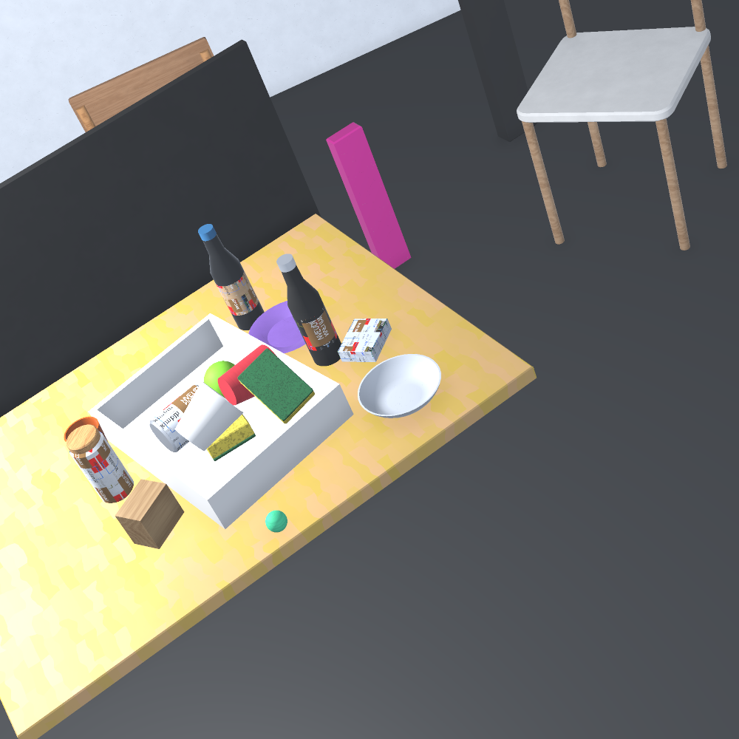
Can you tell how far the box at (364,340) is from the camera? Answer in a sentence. Its depth is about 220 centimetres.
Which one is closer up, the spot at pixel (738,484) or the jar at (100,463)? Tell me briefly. Looks like the jar at (100,463).
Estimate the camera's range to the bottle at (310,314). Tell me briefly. 214 centimetres, roughly.
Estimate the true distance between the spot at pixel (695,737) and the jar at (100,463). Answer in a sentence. It comes to 125 centimetres.
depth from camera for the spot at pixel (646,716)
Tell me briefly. Depth: 240 centimetres.
